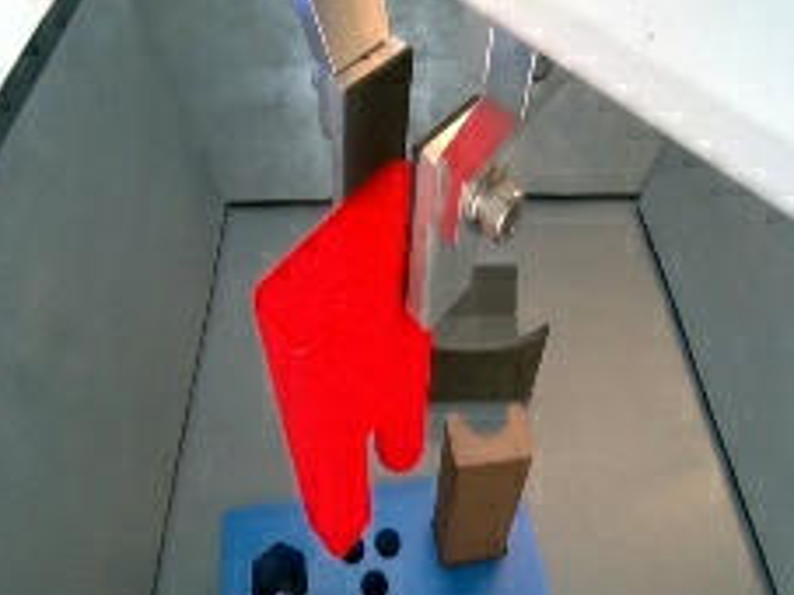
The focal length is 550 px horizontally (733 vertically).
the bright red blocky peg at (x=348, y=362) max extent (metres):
0.099
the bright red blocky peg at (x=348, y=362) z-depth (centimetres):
15.1
